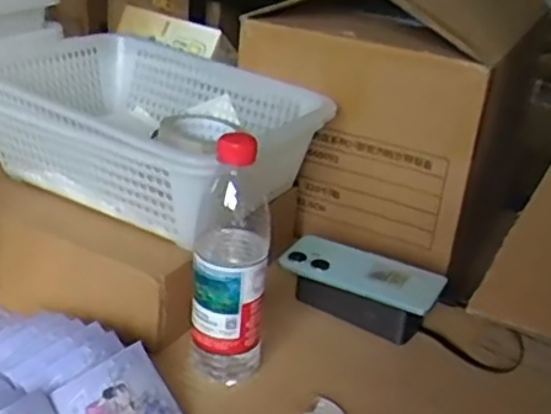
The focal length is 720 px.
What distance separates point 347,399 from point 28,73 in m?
0.542

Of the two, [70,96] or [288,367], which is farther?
[70,96]

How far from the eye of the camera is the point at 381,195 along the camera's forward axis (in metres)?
0.827

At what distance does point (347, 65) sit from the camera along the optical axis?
751 mm

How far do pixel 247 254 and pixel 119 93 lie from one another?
1.208ft

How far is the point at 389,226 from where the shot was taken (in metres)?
0.837

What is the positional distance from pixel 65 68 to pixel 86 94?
1.61 inches

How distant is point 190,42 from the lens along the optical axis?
1.032 meters

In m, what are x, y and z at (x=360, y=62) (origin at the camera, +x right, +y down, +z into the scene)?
(0.087, -0.148, 0.739)

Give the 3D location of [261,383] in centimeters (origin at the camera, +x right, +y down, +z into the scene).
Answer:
(-1.3, 15.7, 64.6)

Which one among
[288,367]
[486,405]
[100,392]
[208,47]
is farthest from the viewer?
[208,47]

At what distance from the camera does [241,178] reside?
1.942 ft

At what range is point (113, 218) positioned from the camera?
0.714 m

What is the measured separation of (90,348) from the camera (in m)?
0.578

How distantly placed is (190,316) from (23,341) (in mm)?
140

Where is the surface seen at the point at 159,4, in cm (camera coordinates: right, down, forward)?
(-40.9, -71.2, 253.0)

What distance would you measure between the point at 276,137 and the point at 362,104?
10.5cm

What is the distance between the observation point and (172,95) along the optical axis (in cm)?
87.7

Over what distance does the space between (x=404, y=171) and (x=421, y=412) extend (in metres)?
0.276

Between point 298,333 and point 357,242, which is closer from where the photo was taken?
point 298,333

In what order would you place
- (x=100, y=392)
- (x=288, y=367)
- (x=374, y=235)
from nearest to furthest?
1. (x=100, y=392)
2. (x=288, y=367)
3. (x=374, y=235)

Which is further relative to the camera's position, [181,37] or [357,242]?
[181,37]

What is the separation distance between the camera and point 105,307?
67.8 centimetres
